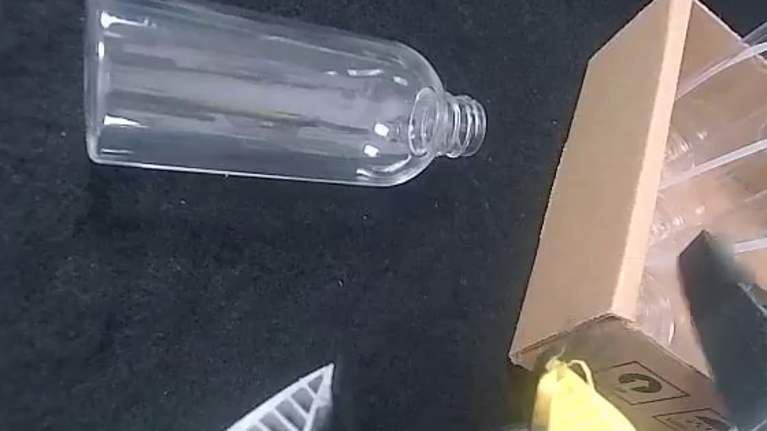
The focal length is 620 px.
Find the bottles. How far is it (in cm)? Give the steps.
Location: (263, 107)
Endpoints: (83, 69), (481, 105)
Size in the image = √((481 − 83)² + (105 − 69)²) = 400 px
Actual size ≈ 11.0 cm
Distance from the camera = focal length × actual size ÷ size in the image = 620 × 11.0 ÷ 400 = 17.1 cm
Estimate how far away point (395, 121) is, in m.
0.180
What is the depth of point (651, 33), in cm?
23.6
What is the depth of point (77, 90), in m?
0.168
